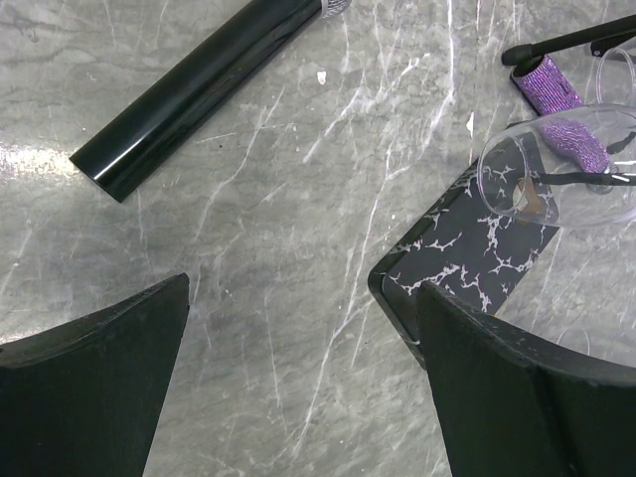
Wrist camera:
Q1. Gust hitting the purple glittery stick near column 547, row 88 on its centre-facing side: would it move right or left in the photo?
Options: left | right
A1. right

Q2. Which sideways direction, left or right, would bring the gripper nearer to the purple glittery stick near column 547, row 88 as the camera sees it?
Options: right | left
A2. right

